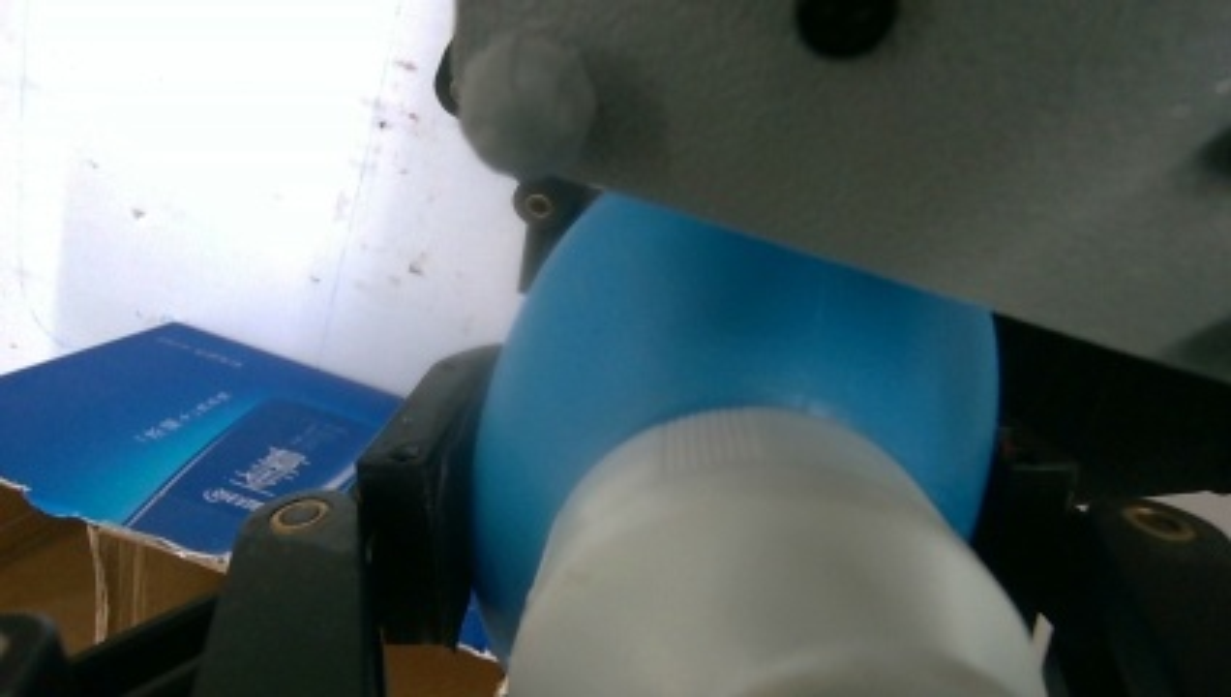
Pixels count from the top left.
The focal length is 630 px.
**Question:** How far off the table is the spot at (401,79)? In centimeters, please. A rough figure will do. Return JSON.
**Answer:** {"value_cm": 0}

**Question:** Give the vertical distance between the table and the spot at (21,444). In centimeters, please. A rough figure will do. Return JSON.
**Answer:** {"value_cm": 14}

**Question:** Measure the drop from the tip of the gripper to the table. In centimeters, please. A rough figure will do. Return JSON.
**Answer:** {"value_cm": 23}

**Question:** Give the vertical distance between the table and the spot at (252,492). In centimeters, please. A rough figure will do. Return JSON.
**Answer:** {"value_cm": 12}

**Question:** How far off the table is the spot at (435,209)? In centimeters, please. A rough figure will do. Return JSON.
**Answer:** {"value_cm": 0}

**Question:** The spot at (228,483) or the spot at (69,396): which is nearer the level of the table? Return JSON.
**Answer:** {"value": "spot at (69,396)"}

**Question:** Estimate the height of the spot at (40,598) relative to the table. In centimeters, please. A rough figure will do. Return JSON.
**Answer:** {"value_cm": 11}

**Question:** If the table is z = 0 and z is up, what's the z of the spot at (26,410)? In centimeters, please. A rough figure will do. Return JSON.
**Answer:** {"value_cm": 12}

